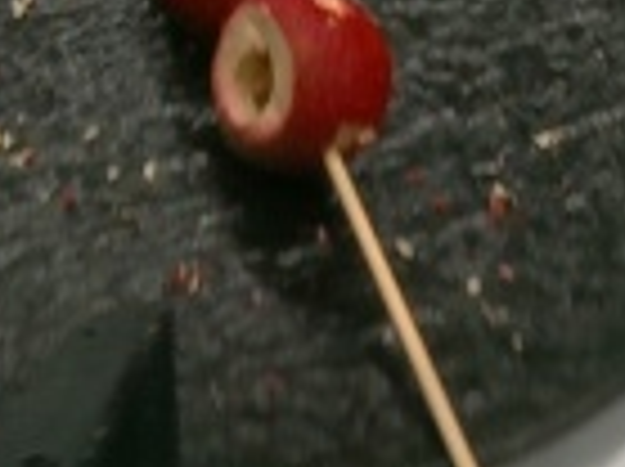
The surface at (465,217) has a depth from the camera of 0.163 metres.
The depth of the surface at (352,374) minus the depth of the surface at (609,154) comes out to -0.028 metres.
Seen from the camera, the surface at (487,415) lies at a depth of 0.136 metres.
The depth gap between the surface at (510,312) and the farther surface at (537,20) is 0.040 metres.
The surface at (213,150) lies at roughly 0.169 metres from the camera.
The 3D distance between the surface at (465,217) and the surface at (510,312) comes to 0.021 metres.
